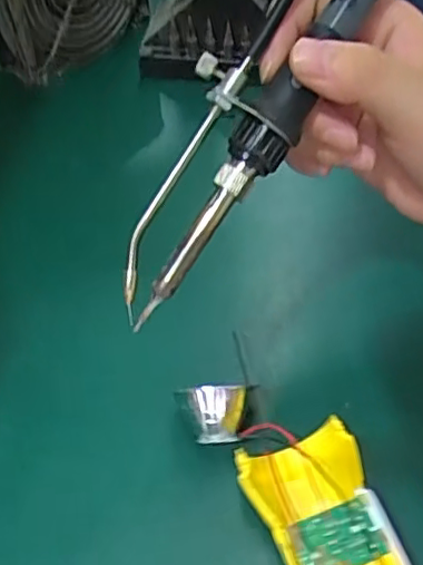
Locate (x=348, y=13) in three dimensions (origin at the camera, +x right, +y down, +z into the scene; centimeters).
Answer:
(4.7, -9.2, 23.5)

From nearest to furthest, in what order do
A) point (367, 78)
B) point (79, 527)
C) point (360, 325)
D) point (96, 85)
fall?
point (367, 78), point (79, 527), point (360, 325), point (96, 85)

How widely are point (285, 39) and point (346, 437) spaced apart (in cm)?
17.0

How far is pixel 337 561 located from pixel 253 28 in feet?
1.12

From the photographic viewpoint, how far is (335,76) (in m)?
0.22

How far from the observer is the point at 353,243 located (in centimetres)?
40.5

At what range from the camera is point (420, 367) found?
1.178ft

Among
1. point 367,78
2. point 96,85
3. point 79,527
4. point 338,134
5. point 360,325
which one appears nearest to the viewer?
point 367,78

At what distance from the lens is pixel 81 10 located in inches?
19.84

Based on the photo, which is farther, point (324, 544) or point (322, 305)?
point (322, 305)

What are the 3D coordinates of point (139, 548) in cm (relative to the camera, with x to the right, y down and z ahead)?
(-3.2, 12.0, 31.1)

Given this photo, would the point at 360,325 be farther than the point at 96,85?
No

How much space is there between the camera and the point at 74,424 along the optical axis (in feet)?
1.13

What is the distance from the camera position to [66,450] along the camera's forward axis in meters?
0.34

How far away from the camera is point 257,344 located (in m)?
0.36

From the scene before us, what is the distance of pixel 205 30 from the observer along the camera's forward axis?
1.527 feet

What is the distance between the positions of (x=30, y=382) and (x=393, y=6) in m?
0.24

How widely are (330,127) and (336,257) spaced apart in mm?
161

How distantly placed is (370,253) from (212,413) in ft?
0.49

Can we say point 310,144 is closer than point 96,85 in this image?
Yes

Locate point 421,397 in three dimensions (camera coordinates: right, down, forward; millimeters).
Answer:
(109, 60, 348)

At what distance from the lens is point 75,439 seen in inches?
13.40

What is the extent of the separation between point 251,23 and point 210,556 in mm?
336
